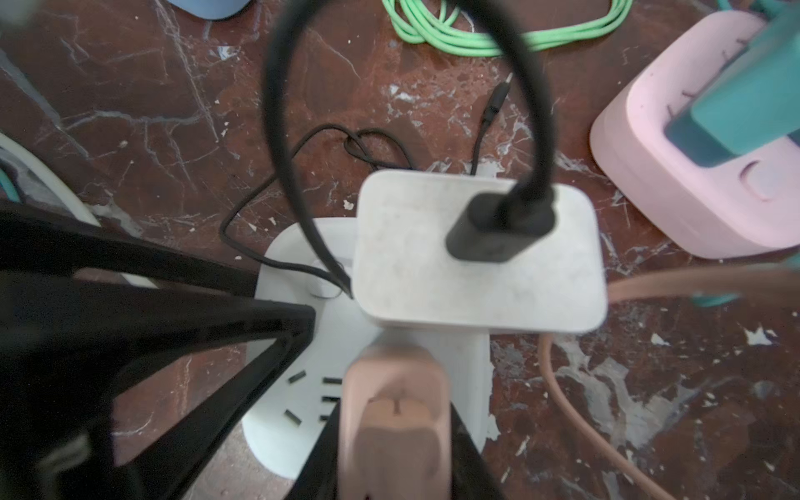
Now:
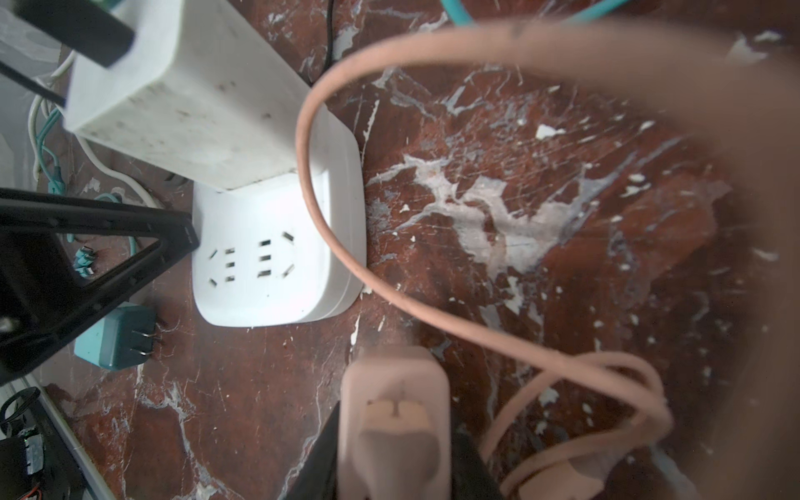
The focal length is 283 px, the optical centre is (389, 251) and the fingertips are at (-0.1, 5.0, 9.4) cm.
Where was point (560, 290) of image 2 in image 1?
[662, 468]
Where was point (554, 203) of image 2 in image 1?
[661, 398]
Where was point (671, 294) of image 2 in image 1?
[727, 484]
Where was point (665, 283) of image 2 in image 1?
[724, 475]
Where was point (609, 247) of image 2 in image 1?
[694, 442]
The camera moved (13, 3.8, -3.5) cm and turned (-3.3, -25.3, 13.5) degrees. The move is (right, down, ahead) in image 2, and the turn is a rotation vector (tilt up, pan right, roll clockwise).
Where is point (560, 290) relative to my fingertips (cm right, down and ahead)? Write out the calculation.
In image 1: (662, 468)
Lens distortion: small
With the camera's turn undone = (662, 468) rotated by (3.3, 25.3, -13.5) degrees = (1221, 500)
Shift in x = 1221 - 560 = 661 px
Pixels from centre = 1221 - 389 = 832 px
Depth = (focal length * move right - pixels from centre * move ahead) / shift = (283 * 13 - 832 * (-3.5)) / 661 = (3679 - (-2912)) / 661 = 6591 / 661 = 10.0 cm
Right of the camera = (x - centre x) * depth / focal length = (560 - 389) * 10.0 / 283 = 6.0 cm
Down from the camera = (y - centre y) * depth / focal length = (290 - 251) * 10.0 / 283 = 1.4 cm
Offset = (right, down, depth) - fingertips = (6.0, 1.4, 10.0) - (-0.1, 5.0, 9.4) = (6.1, -3.6, 0.6) cm
Between the fingers? no
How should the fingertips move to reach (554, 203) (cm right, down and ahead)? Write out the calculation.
In image 1: (661, 398)
Lens distortion: small
With the camera's turn undone = (661, 398) rotated by (3.3, 25.3, -13.5) degrees = (1185, 362)
Shift in x = 1185 - 554 = 631 px
Pixels from centre = 1185 - 389 = 796 px
Depth = (focal length * move right - pixels from centre * move ahead) / shift = (283 * 13 - 796 * (-3.5)) / 631 = (3679 - (-2786)) / 631 = 6465 / 631 = 10.2 cm
Right of the camera = (x - centre x) * depth / focal length = (554 - 389) * 10.2 / 283 = 5.9 cm
Down from the camera = (y - centre y) * depth / focal length = (203 - 251) * 10.2 / 283 = -1.7 cm
Offset = (right, down, depth) - fingertips = (5.9, -1.7, 10.2) - (-0.1, 5.0, 9.4) = (6.0, -6.7, 0.8) cm
Between the fingers? no
